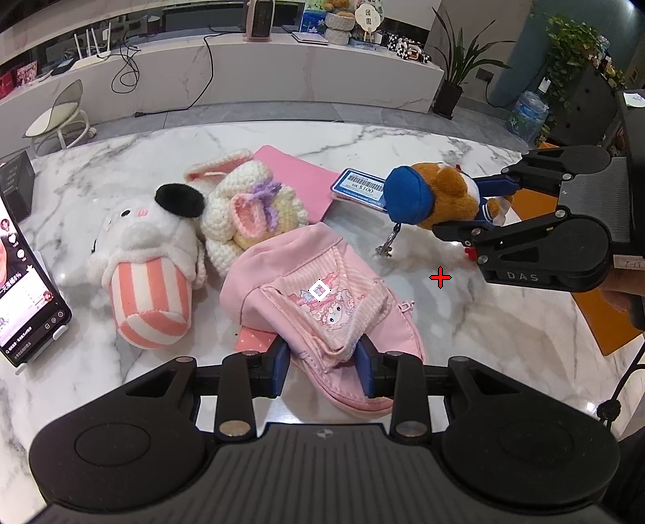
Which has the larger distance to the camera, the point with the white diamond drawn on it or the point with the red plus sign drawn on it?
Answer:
point with the red plus sign drawn on it
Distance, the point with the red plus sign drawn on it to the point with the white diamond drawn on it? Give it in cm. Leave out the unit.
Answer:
17.1
